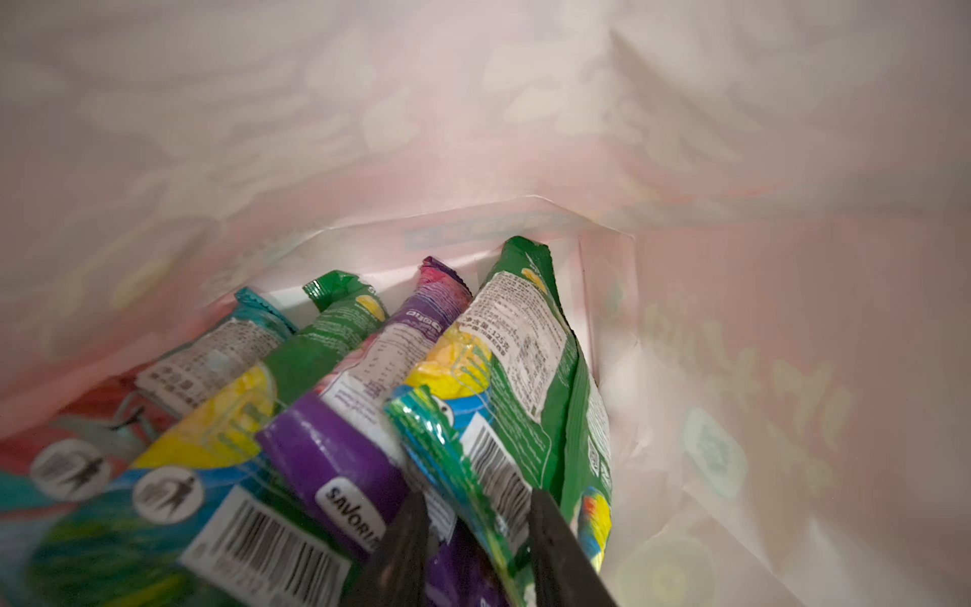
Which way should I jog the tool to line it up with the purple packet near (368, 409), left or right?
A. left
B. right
A

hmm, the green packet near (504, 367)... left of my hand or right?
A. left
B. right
B

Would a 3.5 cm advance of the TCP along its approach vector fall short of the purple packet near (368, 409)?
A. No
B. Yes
A

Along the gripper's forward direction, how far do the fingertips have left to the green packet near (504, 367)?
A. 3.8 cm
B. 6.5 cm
A

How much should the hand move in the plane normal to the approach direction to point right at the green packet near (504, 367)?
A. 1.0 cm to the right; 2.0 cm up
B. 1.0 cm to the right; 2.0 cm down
A

